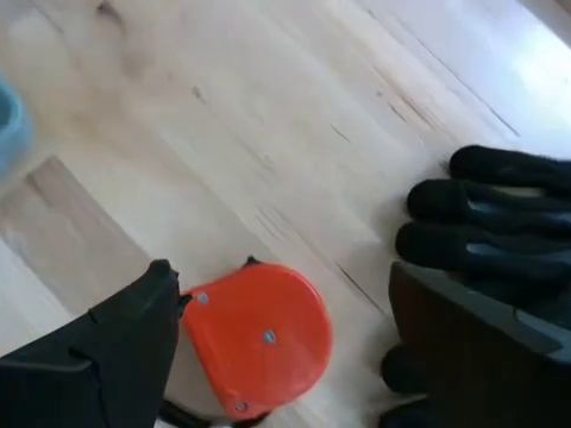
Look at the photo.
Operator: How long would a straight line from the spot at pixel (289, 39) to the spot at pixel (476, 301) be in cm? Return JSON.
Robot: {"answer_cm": 17.2}
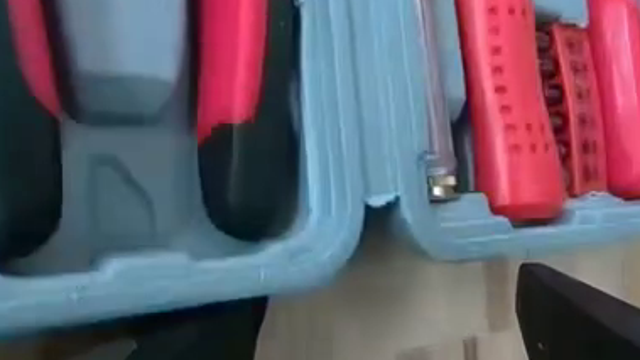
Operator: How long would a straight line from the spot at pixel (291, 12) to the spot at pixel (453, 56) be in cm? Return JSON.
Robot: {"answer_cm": 4.5}
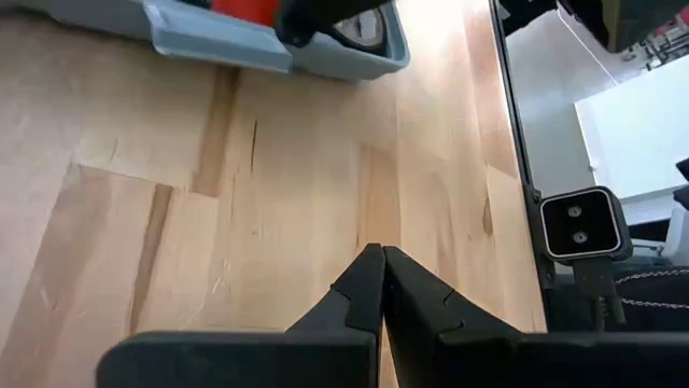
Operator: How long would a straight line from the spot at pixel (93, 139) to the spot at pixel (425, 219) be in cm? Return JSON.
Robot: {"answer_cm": 14.8}
